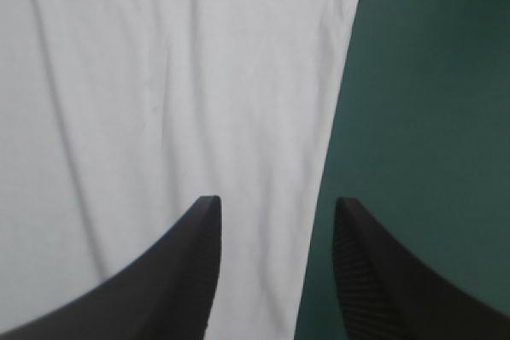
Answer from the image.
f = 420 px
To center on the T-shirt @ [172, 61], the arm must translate left.
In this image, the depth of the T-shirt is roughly 13.9 in.
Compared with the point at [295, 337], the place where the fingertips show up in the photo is higher.
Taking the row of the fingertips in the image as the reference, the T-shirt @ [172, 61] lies above it.
